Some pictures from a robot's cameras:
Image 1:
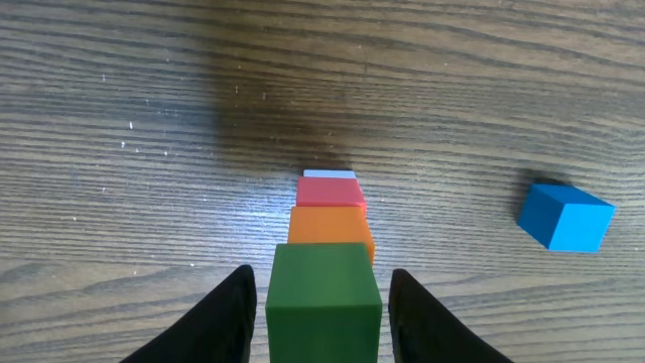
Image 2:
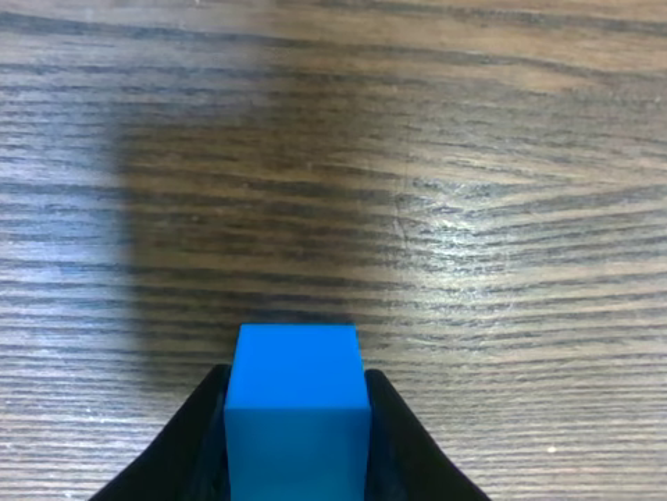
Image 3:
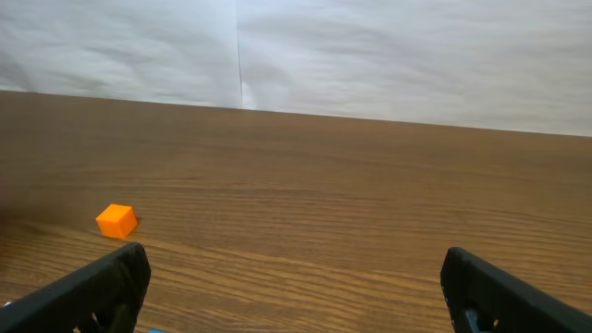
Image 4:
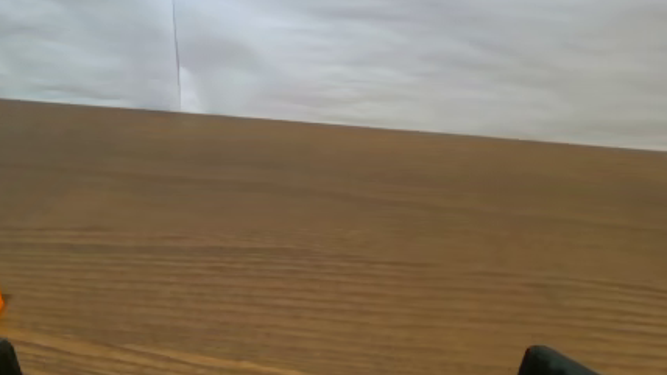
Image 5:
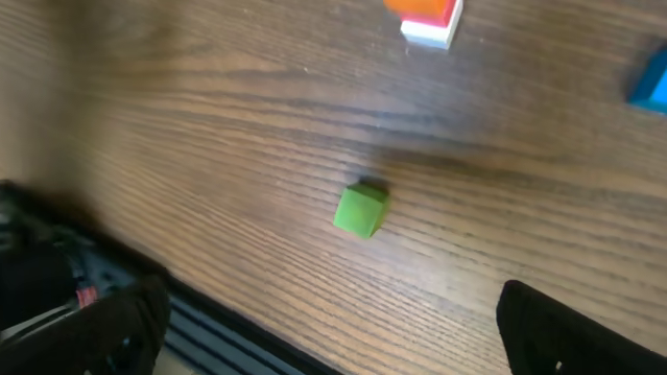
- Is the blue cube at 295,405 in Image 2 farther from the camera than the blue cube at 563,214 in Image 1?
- No.
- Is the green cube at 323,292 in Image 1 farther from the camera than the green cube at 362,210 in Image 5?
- No.
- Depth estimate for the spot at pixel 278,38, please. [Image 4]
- Around 0.600 metres.
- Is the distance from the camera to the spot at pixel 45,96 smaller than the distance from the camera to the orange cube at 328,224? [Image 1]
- No.
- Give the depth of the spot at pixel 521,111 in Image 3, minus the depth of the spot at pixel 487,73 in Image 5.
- 0.371 metres.
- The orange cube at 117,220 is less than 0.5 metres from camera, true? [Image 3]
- Yes.
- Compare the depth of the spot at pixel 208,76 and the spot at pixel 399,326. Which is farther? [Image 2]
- The spot at pixel 399,326.
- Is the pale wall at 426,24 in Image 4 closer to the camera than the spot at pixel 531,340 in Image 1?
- No.
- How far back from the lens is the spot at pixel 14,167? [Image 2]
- Around 0.082 metres.
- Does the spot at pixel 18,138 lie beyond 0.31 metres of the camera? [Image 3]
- Yes.
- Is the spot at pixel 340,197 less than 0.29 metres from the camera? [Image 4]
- No.
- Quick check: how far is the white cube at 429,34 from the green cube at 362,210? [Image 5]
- Around 0.107 metres.
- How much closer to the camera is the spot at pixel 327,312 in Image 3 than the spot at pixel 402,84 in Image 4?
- 0.353 metres.
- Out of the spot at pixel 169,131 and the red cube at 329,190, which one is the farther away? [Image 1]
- The spot at pixel 169,131.
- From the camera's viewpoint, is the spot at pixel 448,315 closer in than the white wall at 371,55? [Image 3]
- Yes.
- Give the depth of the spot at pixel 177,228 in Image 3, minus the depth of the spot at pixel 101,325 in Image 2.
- 0.260 metres.
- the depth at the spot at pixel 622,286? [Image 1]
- Around 0.206 metres.
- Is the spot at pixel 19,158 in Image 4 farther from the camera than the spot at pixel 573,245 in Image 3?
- Yes.
